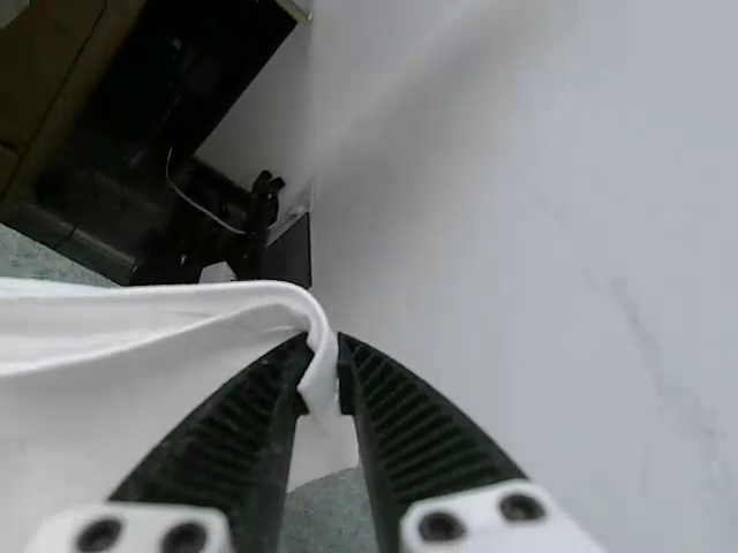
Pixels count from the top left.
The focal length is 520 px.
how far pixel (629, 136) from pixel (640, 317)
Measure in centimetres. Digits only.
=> 20.6
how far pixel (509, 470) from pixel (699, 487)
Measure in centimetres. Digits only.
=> 42.7
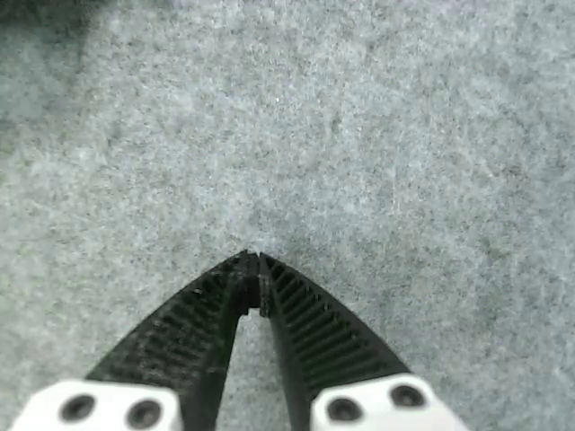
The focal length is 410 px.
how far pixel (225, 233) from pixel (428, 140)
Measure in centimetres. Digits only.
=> 7.7
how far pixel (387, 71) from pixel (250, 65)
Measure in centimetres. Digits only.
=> 4.8
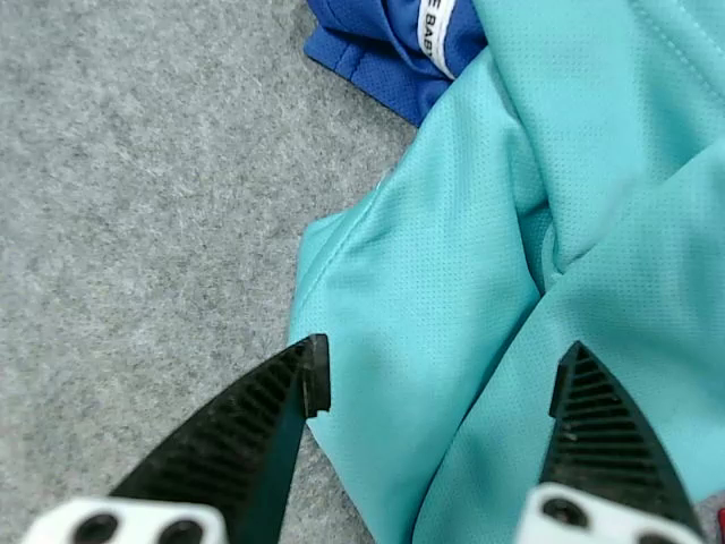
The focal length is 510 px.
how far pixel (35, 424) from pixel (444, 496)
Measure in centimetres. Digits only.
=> 12.6
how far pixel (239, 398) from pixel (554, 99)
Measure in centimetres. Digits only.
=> 10.5
